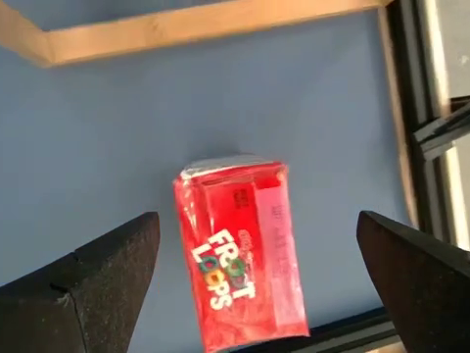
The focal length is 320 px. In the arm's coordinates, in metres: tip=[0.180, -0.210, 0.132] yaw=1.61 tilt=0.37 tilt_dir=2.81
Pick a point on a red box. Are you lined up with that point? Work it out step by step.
Red box: at (230, 189)
Going straight down, the gripper lands at: (257, 225)
Offset right in the image ≈ -0.010 m
Offset up in the image ≈ 0.013 m
Image right, in the arm's axes = (cos(yaw), sin(yaw)) = (cos(1.61), sin(1.61)) = (-0.039, 0.999)
Image up, in the arm's axes = (-sin(yaw), cos(yaw)) = (-0.999, -0.039)
Move = offset right × image right + offset up × image up = -0.010 × (-0.039, 0.999) + 0.013 × (-0.999, -0.039) = (-0.013, -0.010) m
Target = tip + move = (0.180, -0.210) + (-0.013, -0.010) = (0.167, -0.220) m
Distance to move = √((-0.013)² + (-0.010)²) = 0.016 m
Lined up (within 0.02 m)? 0.016 < 0.02, so yes
